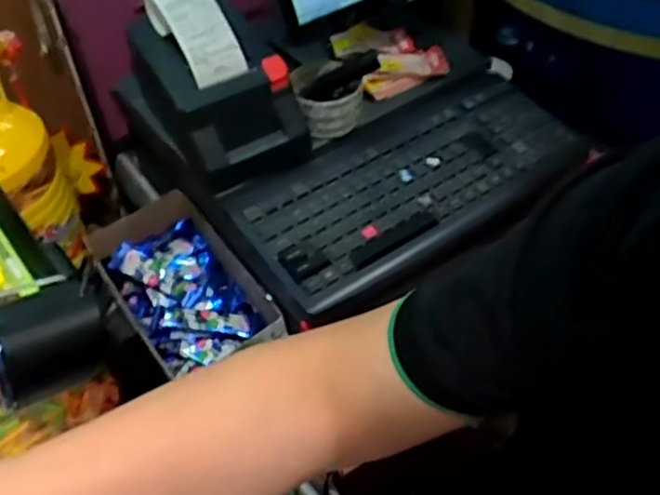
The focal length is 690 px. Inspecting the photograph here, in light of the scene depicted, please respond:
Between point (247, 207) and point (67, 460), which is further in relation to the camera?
point (247, 207)

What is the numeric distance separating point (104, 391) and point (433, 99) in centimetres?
48.1

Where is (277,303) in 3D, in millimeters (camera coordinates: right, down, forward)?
(-52, 55, 676)

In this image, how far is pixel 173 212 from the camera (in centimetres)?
79.8

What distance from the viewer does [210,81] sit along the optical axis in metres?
0.689

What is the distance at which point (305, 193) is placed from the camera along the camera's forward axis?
0.710 metres

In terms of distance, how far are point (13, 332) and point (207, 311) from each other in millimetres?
296

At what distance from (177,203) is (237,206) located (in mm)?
128

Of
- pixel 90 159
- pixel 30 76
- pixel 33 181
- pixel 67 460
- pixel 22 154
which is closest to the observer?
pixel 67 460

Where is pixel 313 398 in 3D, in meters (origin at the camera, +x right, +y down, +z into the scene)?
(-0.009, 0.081, 0.370)

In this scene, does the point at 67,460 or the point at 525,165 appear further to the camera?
the point at 525,165

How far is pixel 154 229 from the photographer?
805 mm

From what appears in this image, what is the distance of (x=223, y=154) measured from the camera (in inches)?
26.62

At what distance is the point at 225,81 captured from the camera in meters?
0.691

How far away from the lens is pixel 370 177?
73.1 centimetres

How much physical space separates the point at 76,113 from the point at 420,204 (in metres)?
0.430

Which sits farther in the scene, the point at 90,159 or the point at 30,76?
the point at 90,159

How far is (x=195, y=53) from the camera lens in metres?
0.677

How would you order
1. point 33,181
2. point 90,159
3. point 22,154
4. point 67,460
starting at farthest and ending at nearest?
point 90,159
point 33,181
point 22,154
point 67,460

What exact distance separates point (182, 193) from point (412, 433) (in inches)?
19.33

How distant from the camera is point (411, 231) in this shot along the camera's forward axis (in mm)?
693

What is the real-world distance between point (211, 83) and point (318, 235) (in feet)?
0.614

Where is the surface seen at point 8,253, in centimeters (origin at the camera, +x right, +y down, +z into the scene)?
(-25.8, 0.5, 55.2)
